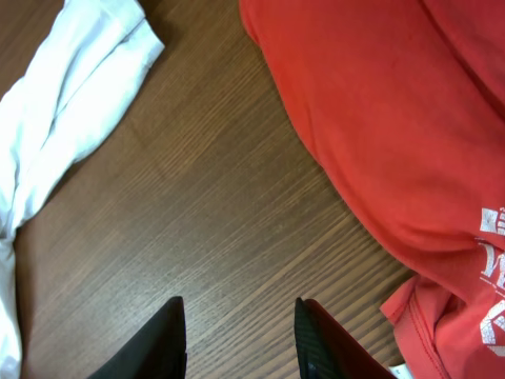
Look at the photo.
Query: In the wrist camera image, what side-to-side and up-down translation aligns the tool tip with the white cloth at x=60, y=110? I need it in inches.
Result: The move is 7.6 in to the left and 0.0 in up.
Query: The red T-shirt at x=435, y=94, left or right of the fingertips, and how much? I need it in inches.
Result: That's 4.6 in to the right.
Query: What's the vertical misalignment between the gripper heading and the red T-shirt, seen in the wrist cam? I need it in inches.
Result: Roughly 1.4 in up.
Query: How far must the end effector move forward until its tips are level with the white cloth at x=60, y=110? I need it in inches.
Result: Estimated 10.8 in.
